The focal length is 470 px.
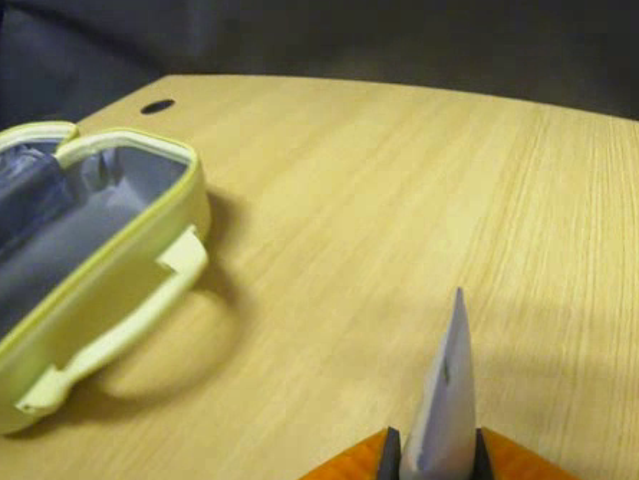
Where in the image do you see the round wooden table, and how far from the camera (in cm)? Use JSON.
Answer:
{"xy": [626, 286], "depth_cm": 25.1}

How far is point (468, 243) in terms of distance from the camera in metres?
0.316

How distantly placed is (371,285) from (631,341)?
0.560 feet

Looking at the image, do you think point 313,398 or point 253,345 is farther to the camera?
point 253,345

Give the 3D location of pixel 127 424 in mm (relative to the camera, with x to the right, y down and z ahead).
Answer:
(-125, 124, 246)

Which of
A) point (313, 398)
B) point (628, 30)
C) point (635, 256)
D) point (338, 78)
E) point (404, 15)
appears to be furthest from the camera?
point (338, 78)

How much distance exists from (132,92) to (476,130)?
0.651 metres

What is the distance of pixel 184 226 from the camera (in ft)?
1.025

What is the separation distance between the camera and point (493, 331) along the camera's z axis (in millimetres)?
251

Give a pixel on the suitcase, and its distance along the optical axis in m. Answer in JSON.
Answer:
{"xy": [81, 316], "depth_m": 0.243}

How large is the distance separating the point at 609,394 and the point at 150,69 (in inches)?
34.75

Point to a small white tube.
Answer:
(445, 401)

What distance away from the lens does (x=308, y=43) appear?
0.576 m

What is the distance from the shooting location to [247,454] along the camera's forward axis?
0.722ft

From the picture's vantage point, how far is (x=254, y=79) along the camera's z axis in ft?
2.184

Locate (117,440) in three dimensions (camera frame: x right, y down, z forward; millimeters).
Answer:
(-131, 133, 238)

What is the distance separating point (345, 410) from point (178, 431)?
99mm

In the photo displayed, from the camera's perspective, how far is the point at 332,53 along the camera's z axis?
572 mm

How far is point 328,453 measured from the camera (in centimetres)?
21.3

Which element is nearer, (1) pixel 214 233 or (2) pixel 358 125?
(1) pixel 214 233
